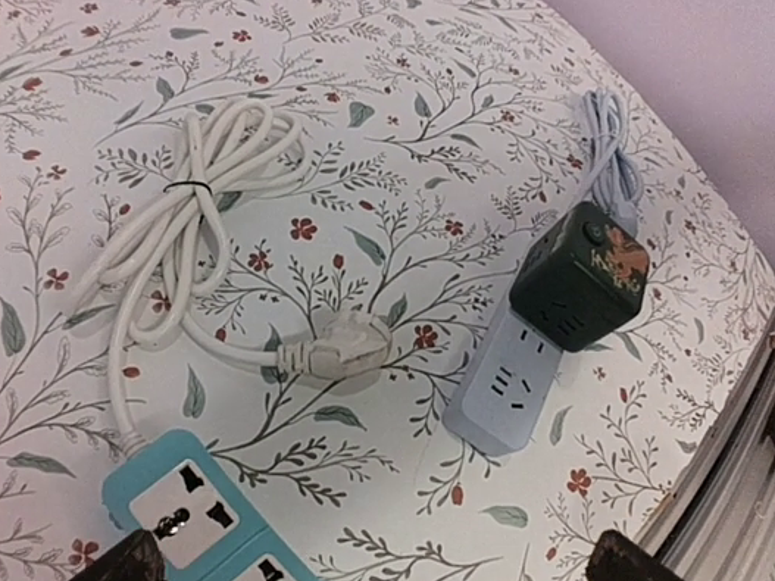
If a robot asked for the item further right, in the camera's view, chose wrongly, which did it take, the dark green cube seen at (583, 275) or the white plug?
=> the white plug
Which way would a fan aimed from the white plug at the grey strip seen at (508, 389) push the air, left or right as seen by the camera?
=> right
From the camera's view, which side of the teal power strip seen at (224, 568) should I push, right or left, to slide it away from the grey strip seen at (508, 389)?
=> right
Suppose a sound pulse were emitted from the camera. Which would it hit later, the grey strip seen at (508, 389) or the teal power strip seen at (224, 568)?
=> the grey strip
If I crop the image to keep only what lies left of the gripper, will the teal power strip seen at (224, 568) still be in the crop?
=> yes
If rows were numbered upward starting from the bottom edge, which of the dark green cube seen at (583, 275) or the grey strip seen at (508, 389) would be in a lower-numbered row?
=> the grey strip
